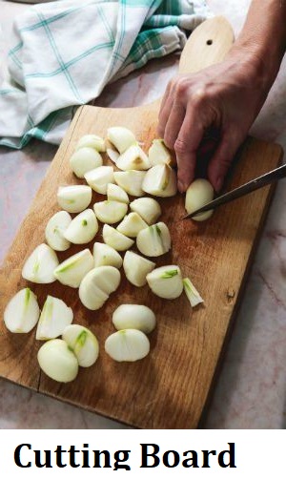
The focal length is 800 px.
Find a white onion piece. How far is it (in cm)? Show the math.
Position in the image: (22, 312)
Endpoints: (14, 332), (29, 288)
Size in the image = √((29 − 14)² + (332 − 288)²) = 46 px
Actual size ≈ 4.2 cm
Depth = focal length × actual size ÷ size in the image = 800 × 4.2 ÷ 46 = 73.0 cm
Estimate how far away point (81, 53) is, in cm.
87.9
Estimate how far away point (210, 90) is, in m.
0.74
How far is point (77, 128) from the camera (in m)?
0.83
